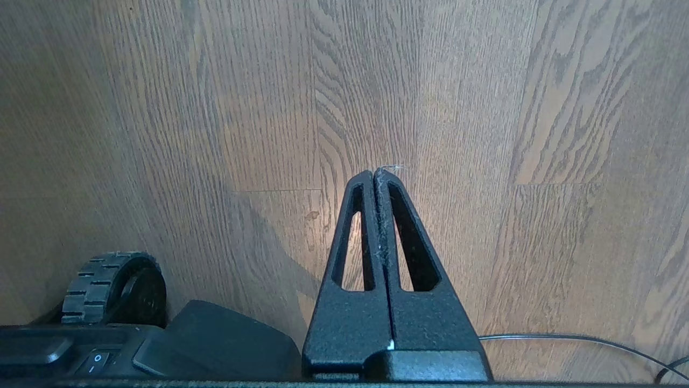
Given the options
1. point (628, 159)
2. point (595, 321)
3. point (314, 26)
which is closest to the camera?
point (314, 26)

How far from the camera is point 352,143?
0.444 meters

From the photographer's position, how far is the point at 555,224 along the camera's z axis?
0.481 metres

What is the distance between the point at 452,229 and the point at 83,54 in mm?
517

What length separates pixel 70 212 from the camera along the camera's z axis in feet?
1.637

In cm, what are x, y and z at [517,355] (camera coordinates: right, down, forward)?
(29.2, 26.7, 58.0)

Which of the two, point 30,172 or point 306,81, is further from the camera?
point 30,172

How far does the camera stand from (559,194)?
1.516 feet

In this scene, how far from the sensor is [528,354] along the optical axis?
0.581 m

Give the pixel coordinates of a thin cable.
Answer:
[565, 337]

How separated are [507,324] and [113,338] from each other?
54.0cm

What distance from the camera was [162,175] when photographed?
18.58 inches

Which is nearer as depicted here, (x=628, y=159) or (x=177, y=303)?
(x=628, y=159)

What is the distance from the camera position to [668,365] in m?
0.596

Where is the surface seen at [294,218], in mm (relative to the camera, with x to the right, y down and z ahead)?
(-71, 30, 491)

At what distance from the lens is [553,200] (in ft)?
1.527

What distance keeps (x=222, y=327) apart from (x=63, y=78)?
379mm

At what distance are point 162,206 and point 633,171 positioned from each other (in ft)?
2.112
